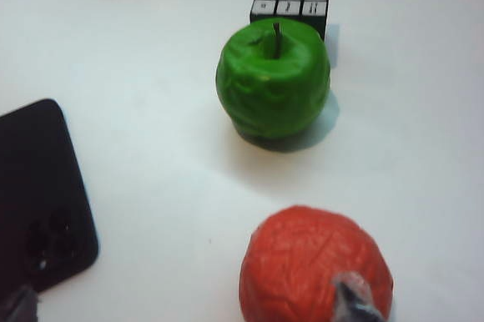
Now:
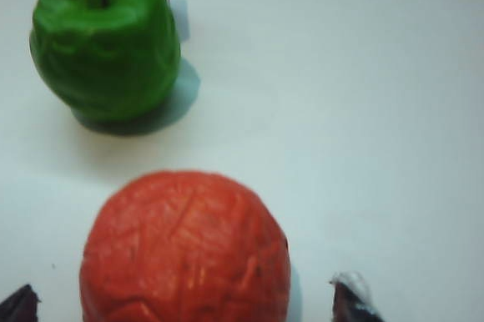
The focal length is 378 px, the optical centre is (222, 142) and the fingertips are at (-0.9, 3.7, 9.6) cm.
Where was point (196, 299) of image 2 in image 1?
[321, 312]
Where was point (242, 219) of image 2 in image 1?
[363, 264]
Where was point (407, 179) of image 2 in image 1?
out of view
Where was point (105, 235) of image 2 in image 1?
[265, 248]
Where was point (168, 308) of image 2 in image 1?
[302, 312]
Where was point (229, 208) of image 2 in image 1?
[354, 253]
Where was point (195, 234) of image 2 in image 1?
[328, 267]
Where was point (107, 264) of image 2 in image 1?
[265, 269]
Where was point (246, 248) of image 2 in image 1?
[362, 286]
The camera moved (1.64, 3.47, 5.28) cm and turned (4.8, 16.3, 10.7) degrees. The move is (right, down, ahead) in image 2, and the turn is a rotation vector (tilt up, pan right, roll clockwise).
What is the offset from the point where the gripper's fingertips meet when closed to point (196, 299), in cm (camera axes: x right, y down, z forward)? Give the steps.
In image 1: (321, 312)
Lens distortion: small
Corrected for the turn = (321, 312) rotated by (-4.8, -16.3, -10.7) degrees = (246, 331)
Disparity in x = 246 - 196 = 50 px
Pixels from centre = 246 - 222 = 24 px
Depth = (focal length × move right - pixels from centre × move ahead) / disparity = (378 × 1.64 - 24 × 5.28) / 50 = (619.92 - 126.72) / 50 = 493.2 / 50 = 9.9 cm
Right of the camera = (x - centre x) × depth / focal length = (196 - 222) × 9.9 / 378 = -0.7 cm
Down from the camera = (y - centre y) × depth / focal length = (299 - 142) × 9.9 / 378 = 4.1 cm
Offset = (right, down, depth) - fingertips = (-0.7, 4.1, 9.9) - (-0.9, 3.7, 9.6) = (0.2, 0.4, 0.3) cm
Would the fingertips close on that exact spot? yes
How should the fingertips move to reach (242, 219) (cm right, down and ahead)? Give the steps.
In image 1: (363, 264)
Lens distortion: small
Corrected for the turn = (363, 264) rotated by (-4.8, -16.3, -10.7) degrees = (274, 272)
Disparity in y = 272 - 219 = 53 px
Pixels from centre = 272 - 142 = 130 px
Depth = (focal length × move down - pixels from centre × move ahead) / disparity = (378 × 3.47 - 130 × 5.28) / 53 = (1311.66 - 686.4) / 53 = 625.26 / 53 = 11.8 cm
Right of the camera = (x - centre x) × depth / focal length = (242 - 222) × 11.8 / 378 = 0.6 cm
Down from the camera = (y - centre y) × depth / focal length = (219 - 142) × 11.8 / 378 = 2.4 cm
Offset = (right, down, depth) - fingertips = (0.6, 2.4, 11.8) - (-0.9, 3.7, 9.6) = (1.5, -1.3, 2.2) cm
Would the fingertips close on that exact spot? no
